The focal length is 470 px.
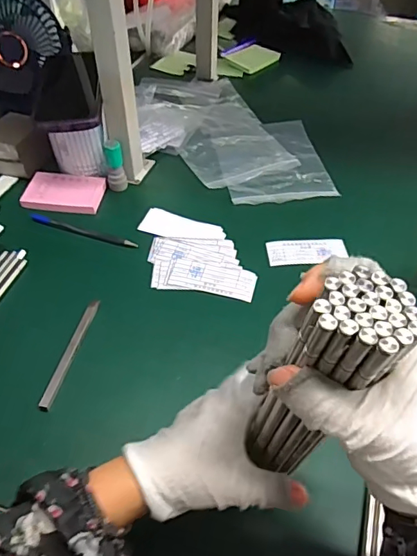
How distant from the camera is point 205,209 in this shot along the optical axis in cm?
63.1

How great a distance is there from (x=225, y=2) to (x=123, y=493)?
43.53 inches

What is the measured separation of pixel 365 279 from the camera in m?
0.208

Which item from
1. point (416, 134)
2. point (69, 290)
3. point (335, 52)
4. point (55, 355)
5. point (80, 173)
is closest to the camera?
point (55, 355)

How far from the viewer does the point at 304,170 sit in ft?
2.281

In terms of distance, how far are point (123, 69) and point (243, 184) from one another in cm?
21.0

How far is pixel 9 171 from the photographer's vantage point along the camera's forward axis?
26.32 inches

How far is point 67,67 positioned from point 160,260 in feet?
1.177

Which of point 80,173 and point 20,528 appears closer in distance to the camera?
point 20,528

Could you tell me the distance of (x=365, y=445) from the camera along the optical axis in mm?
202

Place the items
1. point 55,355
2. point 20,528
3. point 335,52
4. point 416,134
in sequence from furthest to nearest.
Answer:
point 335,52 → point 416,134 → point 55,355 → point 20,528

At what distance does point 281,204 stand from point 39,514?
0.474 m

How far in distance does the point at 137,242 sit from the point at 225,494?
360mm

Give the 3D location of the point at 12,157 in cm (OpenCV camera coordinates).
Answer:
(-25.7, -15.4, 65.0)

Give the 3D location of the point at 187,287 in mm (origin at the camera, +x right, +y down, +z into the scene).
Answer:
(-22, 13, 534)

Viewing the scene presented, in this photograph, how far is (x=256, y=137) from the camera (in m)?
0.757

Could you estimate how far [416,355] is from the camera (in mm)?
218

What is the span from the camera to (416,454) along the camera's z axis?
0.212 metres

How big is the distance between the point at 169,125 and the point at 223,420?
550 mm

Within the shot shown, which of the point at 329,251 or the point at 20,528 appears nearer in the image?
the point at 20,528

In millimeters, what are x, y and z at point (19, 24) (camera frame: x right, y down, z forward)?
(-258, -343, 692)

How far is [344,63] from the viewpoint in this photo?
3.065 ft

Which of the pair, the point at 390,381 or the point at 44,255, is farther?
the point at 44,255
